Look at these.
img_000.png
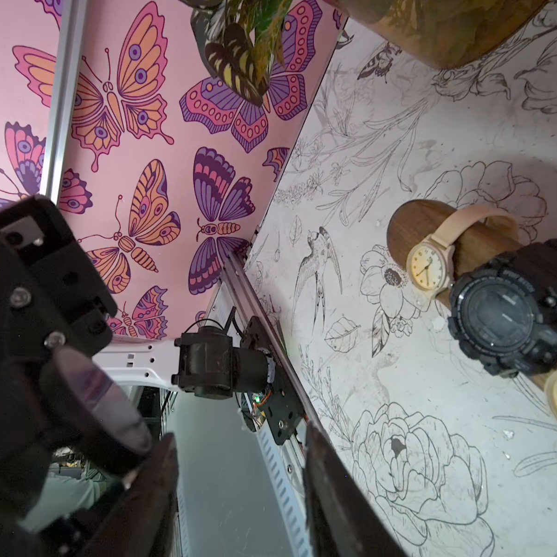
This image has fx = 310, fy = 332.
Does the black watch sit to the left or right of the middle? right
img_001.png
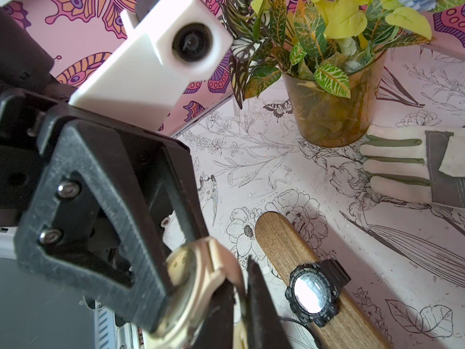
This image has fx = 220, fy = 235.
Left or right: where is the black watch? right
